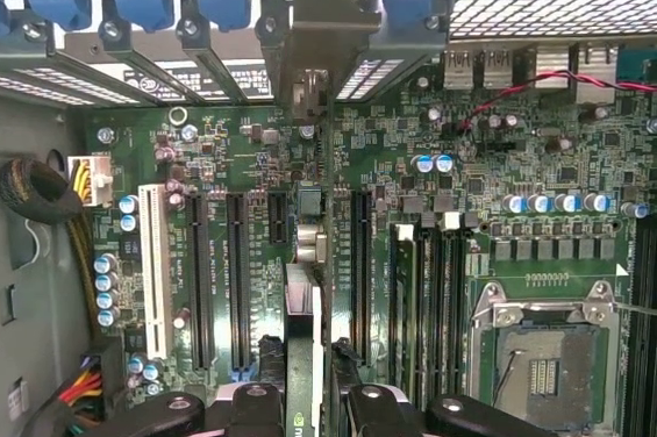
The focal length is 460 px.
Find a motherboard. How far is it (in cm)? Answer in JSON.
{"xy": [451, 240], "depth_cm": 22.2}
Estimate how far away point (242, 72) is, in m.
0.158
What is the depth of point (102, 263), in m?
0.227
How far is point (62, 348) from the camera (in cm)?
21.5
